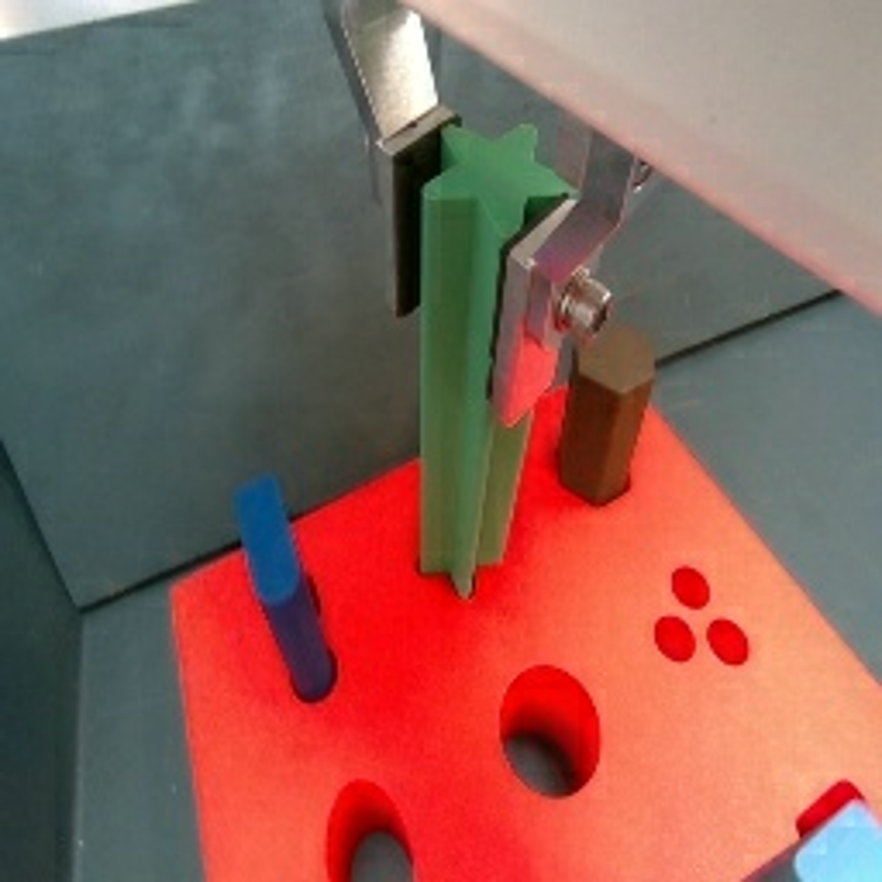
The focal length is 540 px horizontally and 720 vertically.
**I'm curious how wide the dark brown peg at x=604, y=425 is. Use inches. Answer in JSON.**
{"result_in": 1.2}

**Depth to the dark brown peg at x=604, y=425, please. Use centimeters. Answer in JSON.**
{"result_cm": 21.3}

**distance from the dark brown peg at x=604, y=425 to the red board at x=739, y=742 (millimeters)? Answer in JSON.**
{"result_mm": 96}

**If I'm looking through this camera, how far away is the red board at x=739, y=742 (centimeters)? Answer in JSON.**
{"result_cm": 18.6}

